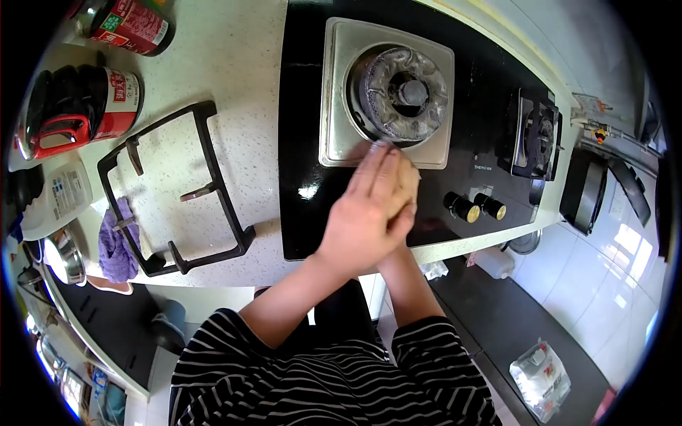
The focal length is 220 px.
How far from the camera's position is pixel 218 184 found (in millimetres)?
228

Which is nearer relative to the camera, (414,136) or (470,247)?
(414,136)

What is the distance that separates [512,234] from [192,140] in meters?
0.740

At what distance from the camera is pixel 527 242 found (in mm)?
882

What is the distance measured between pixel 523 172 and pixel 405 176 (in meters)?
0.342

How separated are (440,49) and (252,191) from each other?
36.7cm

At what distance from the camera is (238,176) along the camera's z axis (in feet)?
0.918

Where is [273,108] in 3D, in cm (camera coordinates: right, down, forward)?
(-8.2, -12.9, 25.6)

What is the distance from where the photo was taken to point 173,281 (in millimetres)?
310

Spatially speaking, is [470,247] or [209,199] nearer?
[209,199]

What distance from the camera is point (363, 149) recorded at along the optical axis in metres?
0.297

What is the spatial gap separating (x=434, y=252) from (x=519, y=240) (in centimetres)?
103.4

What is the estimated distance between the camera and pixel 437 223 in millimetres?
1518

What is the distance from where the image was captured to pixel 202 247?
30.3 centimetres

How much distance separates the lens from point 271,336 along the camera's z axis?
9.84 inches

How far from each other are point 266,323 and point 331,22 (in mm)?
405

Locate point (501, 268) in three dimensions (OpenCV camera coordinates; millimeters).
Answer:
(1040, 387, 1039)

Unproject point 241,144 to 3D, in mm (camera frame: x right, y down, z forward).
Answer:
(-127, -84, 264)

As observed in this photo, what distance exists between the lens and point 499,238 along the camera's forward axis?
17.80 inches

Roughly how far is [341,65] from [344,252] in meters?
0.232
